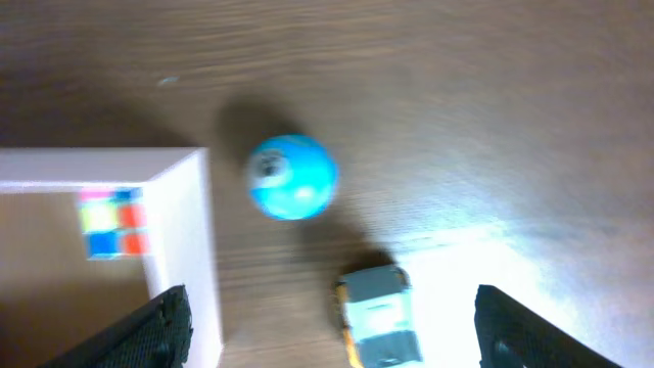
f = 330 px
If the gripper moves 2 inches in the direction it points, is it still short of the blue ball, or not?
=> Yep.
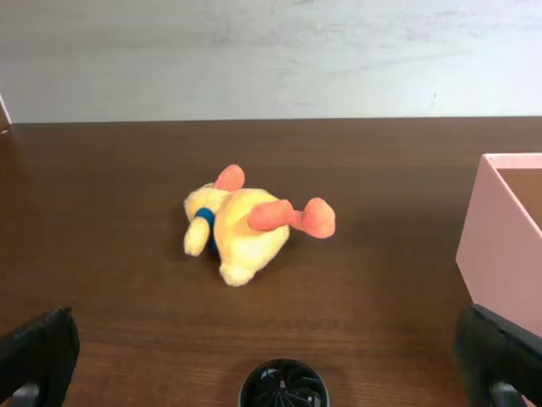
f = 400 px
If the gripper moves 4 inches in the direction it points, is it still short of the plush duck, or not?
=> Yep.
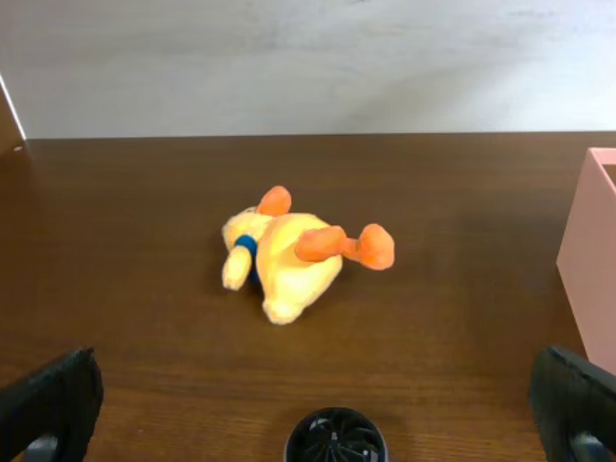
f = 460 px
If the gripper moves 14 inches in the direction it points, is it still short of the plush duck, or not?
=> Nope.
